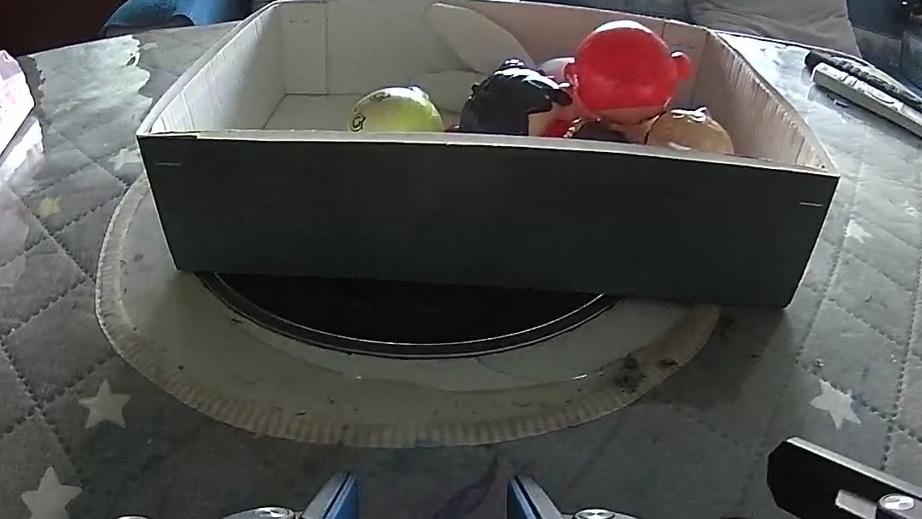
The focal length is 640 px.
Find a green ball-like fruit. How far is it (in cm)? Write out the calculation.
Location: (397, 110)
Edge pixels: (353, 110), (437, 110)
Apparent size = 437 − 353 = 84 px
Actual size ≈ 3.8 cm
Distance = focal length × actual size ÷ apparent size = 640 × 3.8 ÷ 84 = 29.0 cm
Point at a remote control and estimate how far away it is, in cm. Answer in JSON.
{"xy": [875, 93], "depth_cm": 46.4}
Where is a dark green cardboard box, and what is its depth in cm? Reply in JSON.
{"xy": [483, 221], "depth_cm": 22.8}
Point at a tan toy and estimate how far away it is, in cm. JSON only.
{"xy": [687, 131], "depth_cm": 24.6}
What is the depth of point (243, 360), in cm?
22.5
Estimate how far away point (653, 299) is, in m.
0.256
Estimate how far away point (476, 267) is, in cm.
24.5
